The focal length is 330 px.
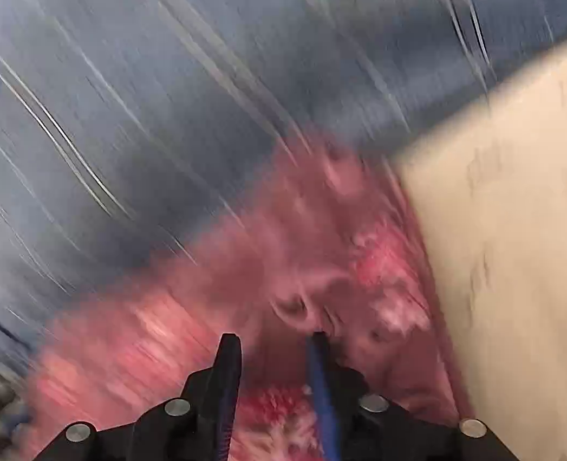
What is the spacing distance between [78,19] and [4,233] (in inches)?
9.87

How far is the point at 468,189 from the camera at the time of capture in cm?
12.3

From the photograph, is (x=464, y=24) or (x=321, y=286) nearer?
(x=321, y=286)

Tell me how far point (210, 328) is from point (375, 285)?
0.243ft

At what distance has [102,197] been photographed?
250 mm

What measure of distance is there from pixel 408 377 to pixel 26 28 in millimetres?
336

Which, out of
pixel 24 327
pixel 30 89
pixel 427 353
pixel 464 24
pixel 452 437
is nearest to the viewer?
pixel 452 437

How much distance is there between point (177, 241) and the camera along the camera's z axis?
0.269 meters

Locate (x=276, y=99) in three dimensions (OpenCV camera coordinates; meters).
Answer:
(-0.004, -0.083, 0.202)

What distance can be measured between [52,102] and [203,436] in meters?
0.266

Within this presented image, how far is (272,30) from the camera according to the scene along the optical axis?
0.178m

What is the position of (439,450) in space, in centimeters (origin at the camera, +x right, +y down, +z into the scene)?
(3.7, 5.0, 5.9)

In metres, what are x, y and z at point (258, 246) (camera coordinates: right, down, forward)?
(-0.011, 0.007, 0.151)

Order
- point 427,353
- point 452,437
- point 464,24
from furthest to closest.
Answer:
point 464,24, point 427,353, point 452,437

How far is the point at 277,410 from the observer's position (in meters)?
0.099

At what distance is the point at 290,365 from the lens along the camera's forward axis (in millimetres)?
109

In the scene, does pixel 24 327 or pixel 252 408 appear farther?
pixel 24 327

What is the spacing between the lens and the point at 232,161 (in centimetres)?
22.8

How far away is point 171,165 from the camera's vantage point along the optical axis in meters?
0.232

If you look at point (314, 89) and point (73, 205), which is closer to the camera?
point (314, 89)

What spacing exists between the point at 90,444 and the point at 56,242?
0.956 feet

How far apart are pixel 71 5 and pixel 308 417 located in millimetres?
290

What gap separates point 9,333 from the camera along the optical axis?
0.389m
